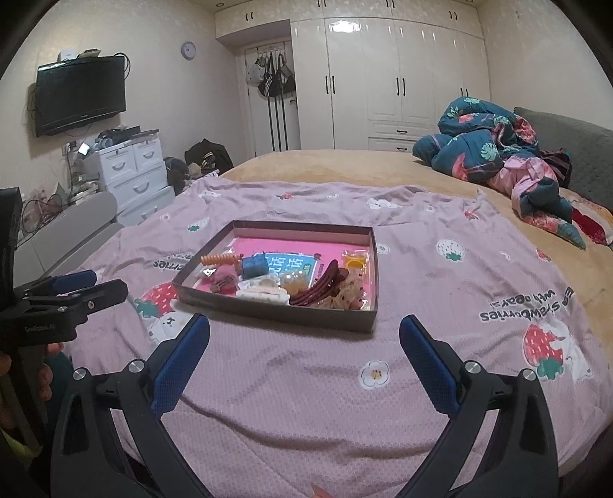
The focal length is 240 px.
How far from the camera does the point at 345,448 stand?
0.15m

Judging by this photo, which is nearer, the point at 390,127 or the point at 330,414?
the point at 330,414

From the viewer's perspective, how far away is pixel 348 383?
0.710 feet

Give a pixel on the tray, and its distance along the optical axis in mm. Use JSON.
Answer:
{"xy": [276, 312], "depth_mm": 292}

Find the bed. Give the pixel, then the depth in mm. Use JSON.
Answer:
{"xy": [441, 290], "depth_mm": 317}

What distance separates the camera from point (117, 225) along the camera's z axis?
1.04 meters

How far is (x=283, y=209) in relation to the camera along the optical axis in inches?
23.12

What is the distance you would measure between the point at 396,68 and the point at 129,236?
9.283 feet

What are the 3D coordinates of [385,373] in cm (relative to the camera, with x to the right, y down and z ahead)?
(8.8, 13.2, 22.1)

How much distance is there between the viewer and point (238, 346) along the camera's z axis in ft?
0.87

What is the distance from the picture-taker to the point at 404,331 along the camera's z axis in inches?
4.07

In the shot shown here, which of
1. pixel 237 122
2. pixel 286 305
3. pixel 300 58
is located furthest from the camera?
pixel 237 122

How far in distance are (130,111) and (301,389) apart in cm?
217.4

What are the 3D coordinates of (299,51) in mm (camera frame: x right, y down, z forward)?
(-55, -2294, 1975)

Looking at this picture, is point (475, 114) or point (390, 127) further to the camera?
point (390, 127)

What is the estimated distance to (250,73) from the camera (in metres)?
2.62

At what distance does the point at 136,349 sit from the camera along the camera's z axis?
0.24 m

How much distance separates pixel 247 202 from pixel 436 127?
2.57m

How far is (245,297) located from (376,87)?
2.71 meters
